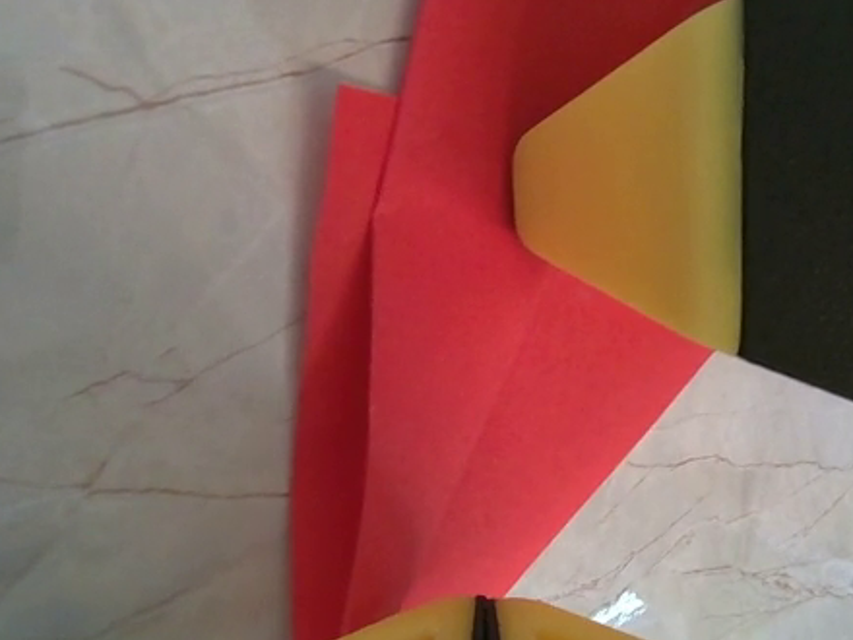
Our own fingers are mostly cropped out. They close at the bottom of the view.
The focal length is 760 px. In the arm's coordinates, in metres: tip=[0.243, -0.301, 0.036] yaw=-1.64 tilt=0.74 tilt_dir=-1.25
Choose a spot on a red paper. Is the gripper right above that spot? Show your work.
Red paper: at (473, 384)
Where the gripper would land: (397, 578)
Offset right in the image ≈ 0.012 m
Offset up in the image ≈ 0.026 m
Image right, in the arm's axes = (cos(yaw), sin(yaw)) = (cos(-1.64), sin(-1.64)) = (-0.069, -0.998)
Image up, in the arm's axes = (-sin(yaw), cos(yaw)) = (0.998, -0.069)
Move = offset right × image right + offset up × image up = 0.012 × (-0.069, -0.998) + 0.026 × (0.998, -0.069) = (0.025, -0.014) m
Target = tip + move = (0.243, -0.301) + (0.025, -0.014) = (0.268, -0.315) m
Length of the move = √(0.025² + (-0.014)²) = 0.029 m
Lined up (within 0.02 m)? 0.029 ≥ 0.02, so no
